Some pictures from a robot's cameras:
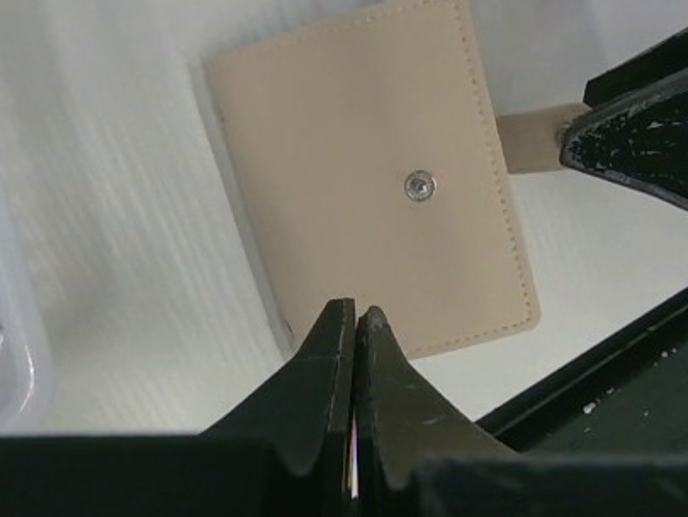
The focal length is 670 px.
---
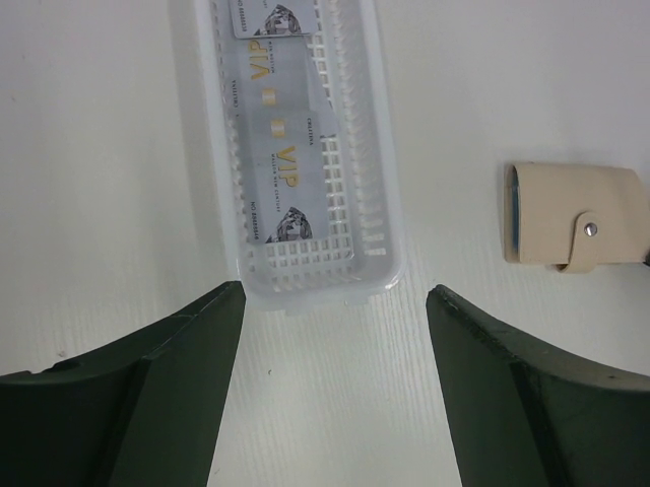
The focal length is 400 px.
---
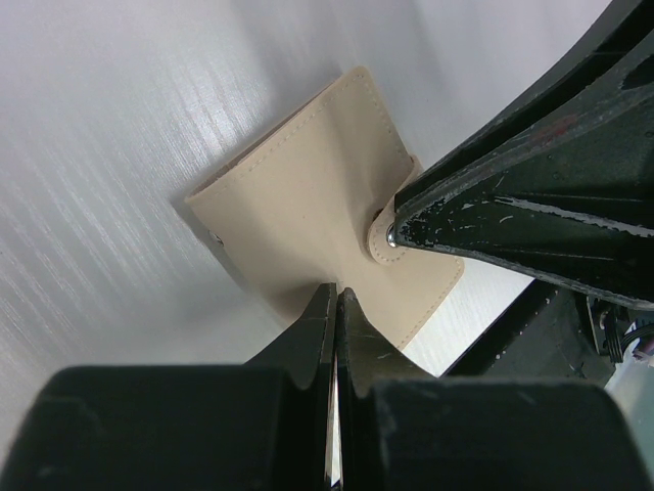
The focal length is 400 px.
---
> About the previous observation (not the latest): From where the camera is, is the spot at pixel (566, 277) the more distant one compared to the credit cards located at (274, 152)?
Yes
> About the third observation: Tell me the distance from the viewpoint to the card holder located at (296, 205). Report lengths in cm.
13.5
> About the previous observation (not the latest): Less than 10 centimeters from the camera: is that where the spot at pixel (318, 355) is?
No
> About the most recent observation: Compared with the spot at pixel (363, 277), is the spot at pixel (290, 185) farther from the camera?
No
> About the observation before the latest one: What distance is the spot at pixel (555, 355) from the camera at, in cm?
8.6
